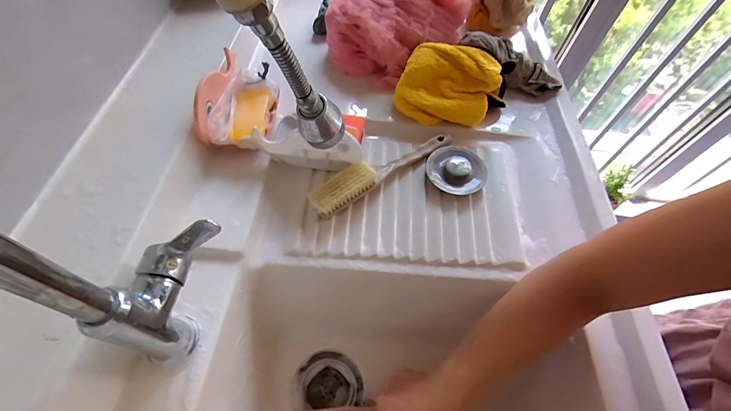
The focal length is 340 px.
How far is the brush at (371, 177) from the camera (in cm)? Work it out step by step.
Edges: (316, 212), (445, 134)
Physical span parallel to the image plane ≈ 21.1 cm
Apparent span = √((445 − 316)² + (212 − 134)²) = 151 px
Distance from the camera = focal length × physical span / apparent span = 340 × 21.1 / 151 = 47.5 cm
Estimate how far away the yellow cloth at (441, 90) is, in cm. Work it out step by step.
Edges: (396, 85), (501, 84)
Physical span parallel to the image plane ≈ 15.9 cm
Apparent span = √((501 − 396)² + (85 − 84)²) = 105 px
Distance from the camera = focal length × physical span / apparent span = 340 × 15.9 / 105 = 51.5 cm
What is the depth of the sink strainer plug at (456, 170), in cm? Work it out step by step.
Edges: (425, 170), (487, 170)
Physical span parallel to the image plane ≈ 8.7 cm
Apparent span = 487 − 425 = 62 px
Distance from the camera = focal length × physical span / apparent span = 340 × 8.7 / 62 = 47.7 cm
